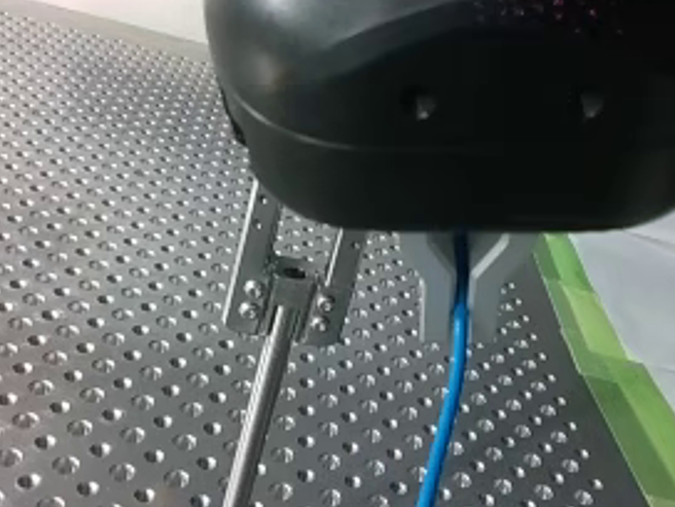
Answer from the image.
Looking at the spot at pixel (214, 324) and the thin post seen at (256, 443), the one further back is the spot at pixel (214, 324).
